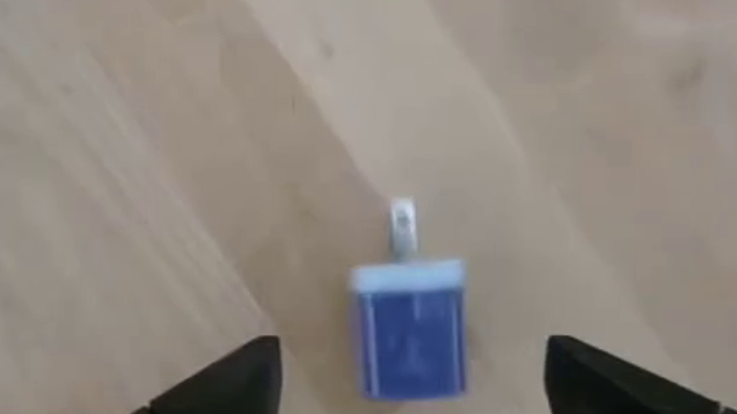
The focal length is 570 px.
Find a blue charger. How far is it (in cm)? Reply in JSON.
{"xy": [409, 329], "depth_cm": 14.1}
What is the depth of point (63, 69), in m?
0.169
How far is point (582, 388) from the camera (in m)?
0.091
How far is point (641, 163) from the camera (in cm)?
17.2
